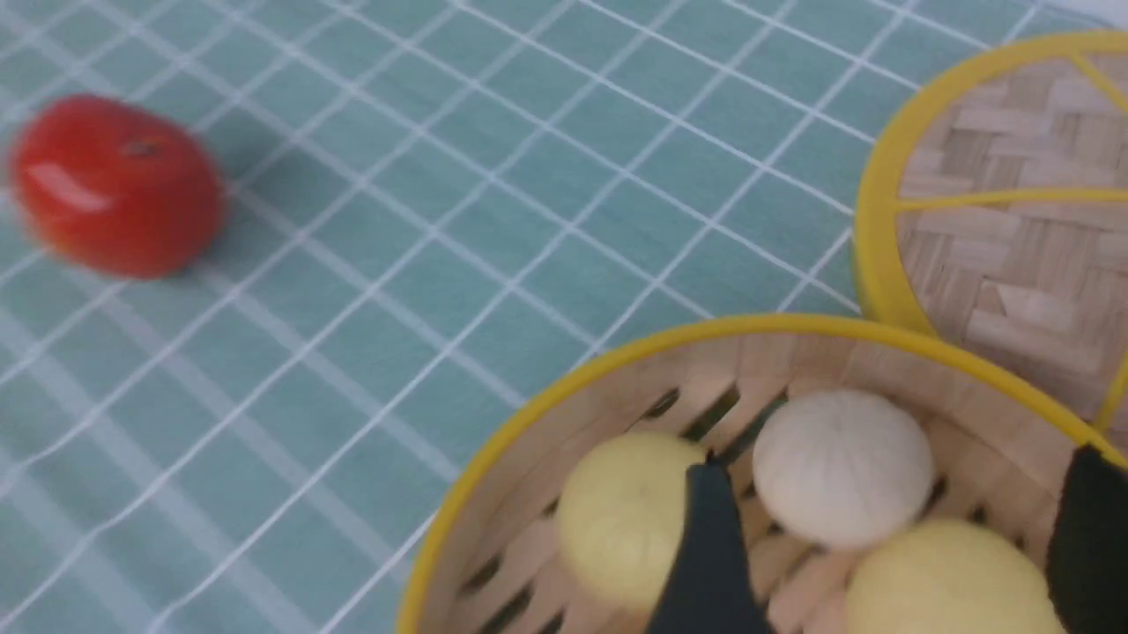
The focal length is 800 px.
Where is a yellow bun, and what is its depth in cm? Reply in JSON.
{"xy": [620, 509], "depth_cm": 27.9}
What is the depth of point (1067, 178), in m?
0.343
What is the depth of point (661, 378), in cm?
31.0
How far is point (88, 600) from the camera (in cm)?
37.7
